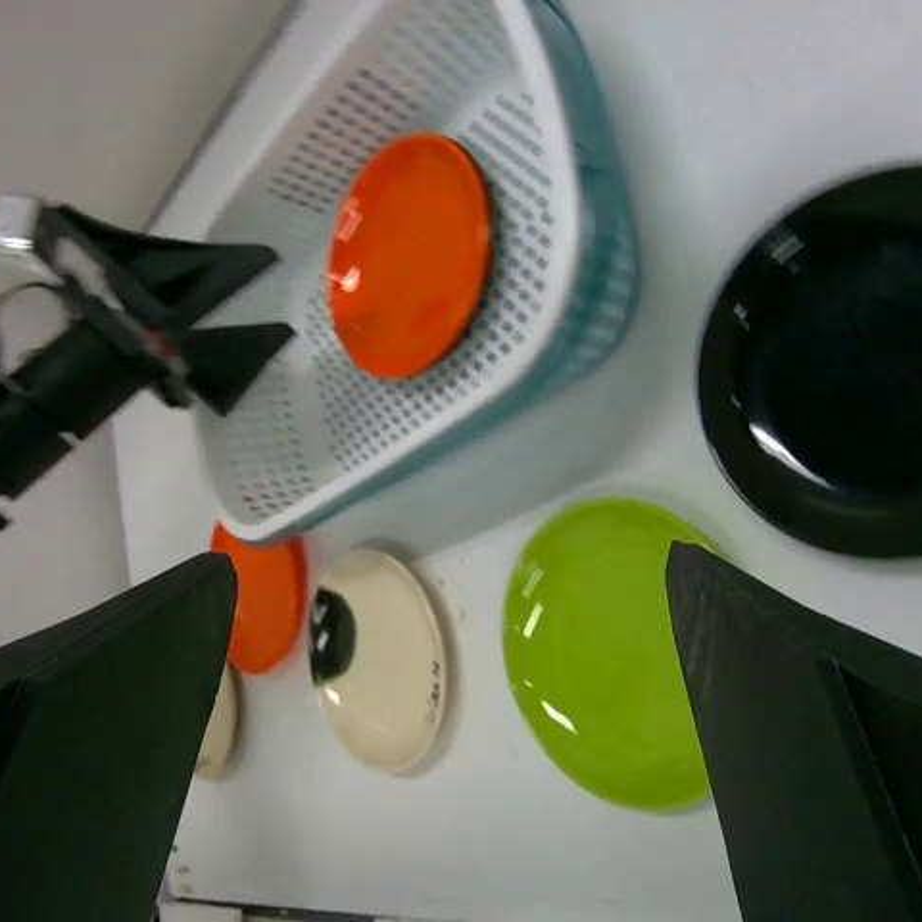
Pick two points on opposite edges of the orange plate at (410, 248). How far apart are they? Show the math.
Actual size ≈ 14.8 cm
Edges: (386, 378), (434, 135)
Apparent size = sqrt((434 - 386)^2 + (378 - 135)^2) = 248 px
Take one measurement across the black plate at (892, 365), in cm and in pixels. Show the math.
Actual size ≈ 14.5 cm
Edges: (893, 169), (893, 556)
Apparent size = 556 - 169 = 387 px
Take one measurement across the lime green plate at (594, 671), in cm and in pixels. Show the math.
Actual size ≈ 15.0 cm
Edges: (605, 797), (607, 500)
Apparent size = sqrt((607 - 605)^2 + (797 - 500)^2) = 297 px
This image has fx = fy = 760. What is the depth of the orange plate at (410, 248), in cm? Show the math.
Distance from the camera = focal length * actual size / apparent size = 760 * 14.8 / 248 = 45.4 cm
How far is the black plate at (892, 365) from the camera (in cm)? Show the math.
Distance from the camera = focal length * actual size / apparent size = 760 * 14.5 / 387 = 28.5 cm
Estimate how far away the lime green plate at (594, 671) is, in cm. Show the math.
Distance from the camera = focal length * actual size / apparent size = 760 * 15.0 / 297 = 38.4 cm
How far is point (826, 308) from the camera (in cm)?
30.6
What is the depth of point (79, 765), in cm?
9.1
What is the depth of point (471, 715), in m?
0.465
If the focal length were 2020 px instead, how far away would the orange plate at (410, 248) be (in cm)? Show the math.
Distance from the camera = focal length * actual size / apparent size = 2020 * 14.8 / 248 = 120.5 cm
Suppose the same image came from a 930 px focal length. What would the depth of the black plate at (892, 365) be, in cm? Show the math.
Distance from the camera = focal length * actual size / apparent size = 930 * 14.5 / 387 = 34.8 cm
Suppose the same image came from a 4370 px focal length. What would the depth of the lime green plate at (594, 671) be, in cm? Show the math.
Distance from the camera = focal length * actual size / apparent size = 4370 * 15.0 / 297 = 220.7 cm
